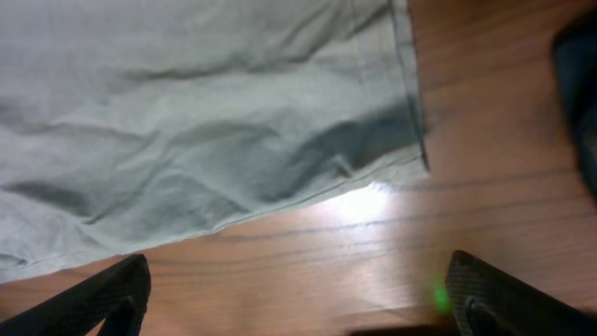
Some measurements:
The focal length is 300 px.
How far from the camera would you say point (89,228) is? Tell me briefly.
The camera depth at point (89,228) is 26.0 cm.

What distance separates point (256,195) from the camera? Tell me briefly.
The camera's distance to point (256,195) comes out to 21.4 cm.

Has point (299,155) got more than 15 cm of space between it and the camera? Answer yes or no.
Yes.

